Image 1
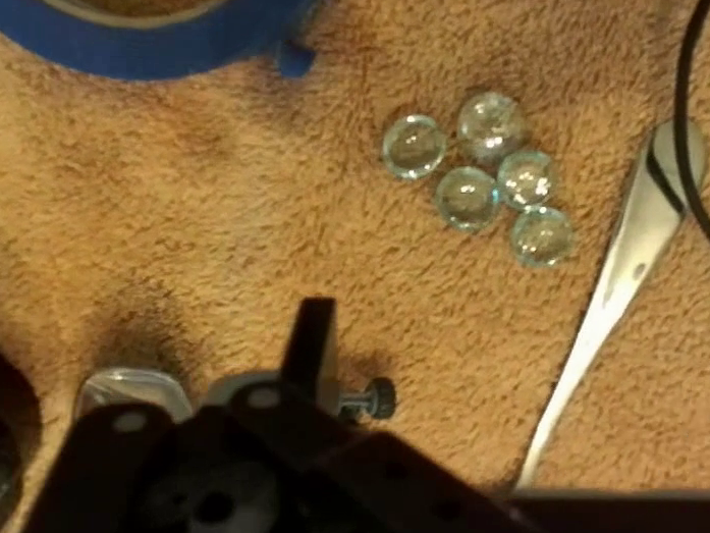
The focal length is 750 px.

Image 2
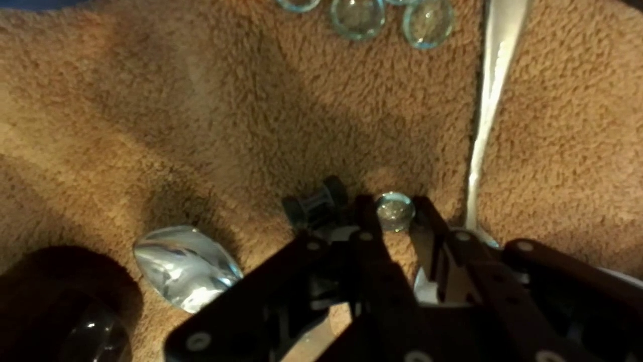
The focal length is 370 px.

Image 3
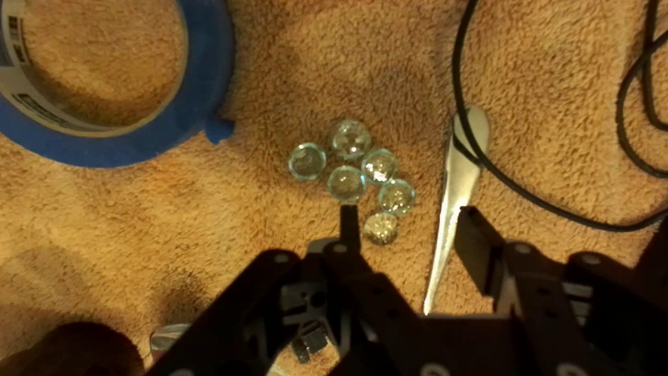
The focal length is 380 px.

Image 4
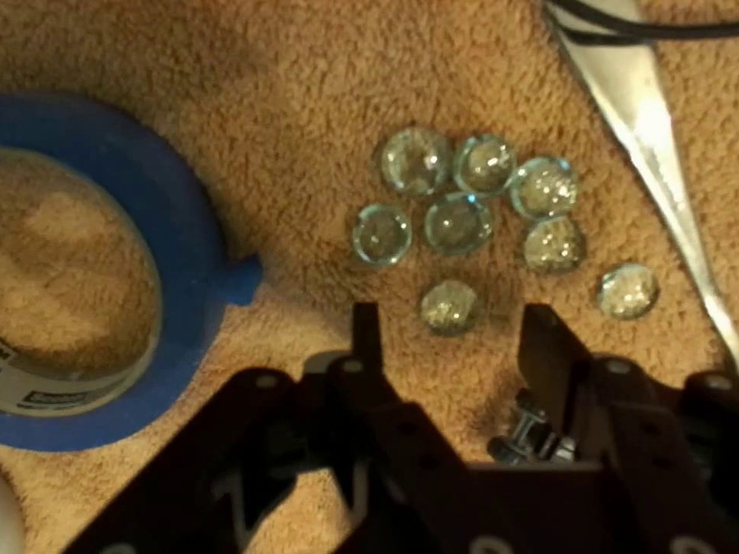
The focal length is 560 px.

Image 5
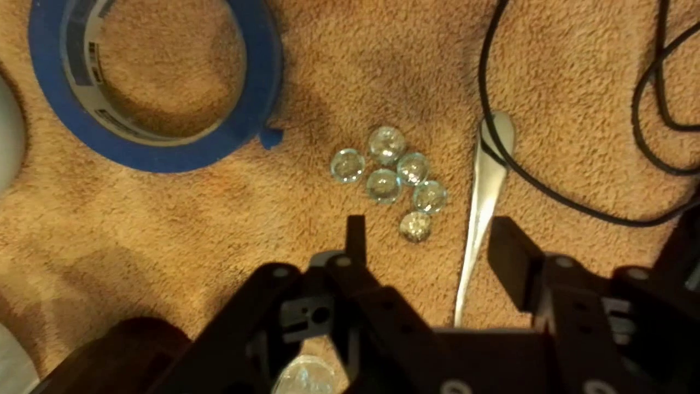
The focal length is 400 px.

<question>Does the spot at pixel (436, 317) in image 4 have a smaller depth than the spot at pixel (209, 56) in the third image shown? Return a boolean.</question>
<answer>False</answer>
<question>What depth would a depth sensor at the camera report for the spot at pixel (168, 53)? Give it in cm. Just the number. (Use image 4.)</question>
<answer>15.4</answer>
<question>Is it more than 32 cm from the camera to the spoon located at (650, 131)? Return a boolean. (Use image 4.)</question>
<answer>False</answer>
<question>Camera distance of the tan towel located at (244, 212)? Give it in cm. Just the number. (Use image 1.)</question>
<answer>22.4</answer>
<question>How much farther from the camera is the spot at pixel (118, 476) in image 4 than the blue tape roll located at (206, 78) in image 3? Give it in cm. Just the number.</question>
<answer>5.1</answer>
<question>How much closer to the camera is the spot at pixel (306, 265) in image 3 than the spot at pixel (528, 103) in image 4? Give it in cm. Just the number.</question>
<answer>3.9</answer>
